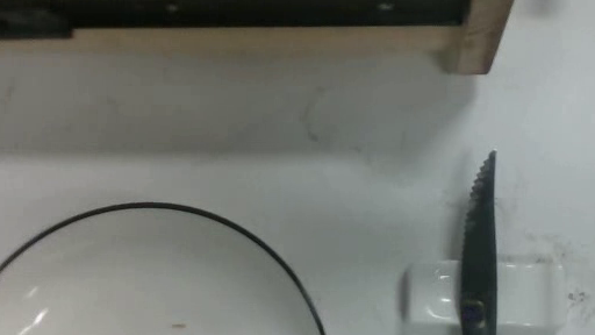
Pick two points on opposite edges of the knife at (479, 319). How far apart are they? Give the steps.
Real size ~ 1.6 cm
Edge pixels: (459, 319), (496, 319)
Apparent size = 496 - 459 = 37 px
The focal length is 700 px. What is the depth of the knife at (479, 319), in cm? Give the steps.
Distance from the camera = focal length * real size / apparent size = 700 * 1.6 / 37 = 30.3 cm
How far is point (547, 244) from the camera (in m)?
0.333
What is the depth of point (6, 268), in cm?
33.2
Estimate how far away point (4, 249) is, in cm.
34.7
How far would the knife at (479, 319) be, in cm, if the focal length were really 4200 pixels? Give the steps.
Distance from the camera = focal length * real size / apparent size = 4200 * 1.6 / 37 = 181.6 cm
